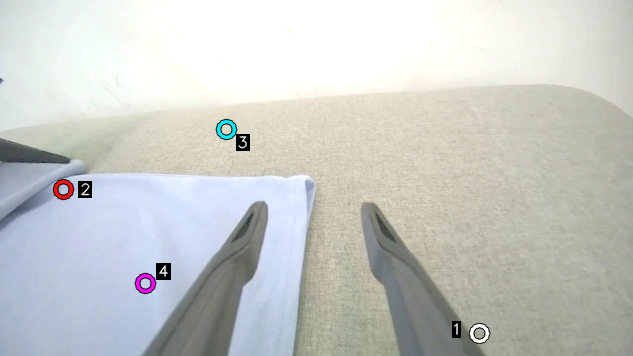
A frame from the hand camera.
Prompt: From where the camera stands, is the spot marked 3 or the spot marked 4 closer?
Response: The spot marked 4

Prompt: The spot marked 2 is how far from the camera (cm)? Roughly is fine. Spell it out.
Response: Twenty-five centimetres

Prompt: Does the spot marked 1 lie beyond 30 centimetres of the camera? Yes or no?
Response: No

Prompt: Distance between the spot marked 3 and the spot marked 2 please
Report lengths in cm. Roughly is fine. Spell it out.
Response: Nineteen centimetres

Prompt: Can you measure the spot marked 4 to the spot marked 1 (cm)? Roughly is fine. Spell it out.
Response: Twenty-three centimetres

